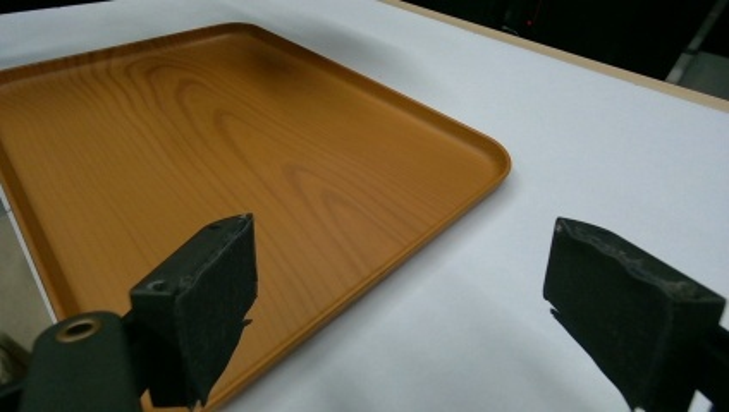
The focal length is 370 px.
What's the camera's distance to the surface at (198, 157)? 0.264 metres from the camera.
What's the camera's distance to the surface at (533, 18)? 1.430 metres from the camera.
What's the camera's distance to the surface at (456, 114)? 0.320 metres from the camera.
What's the camera's distance to the surface at (141, 47)? 0.386 metres from the camera.
What's the camera's distance to the surface at (28, 287)? 0.188 metres from the camera.
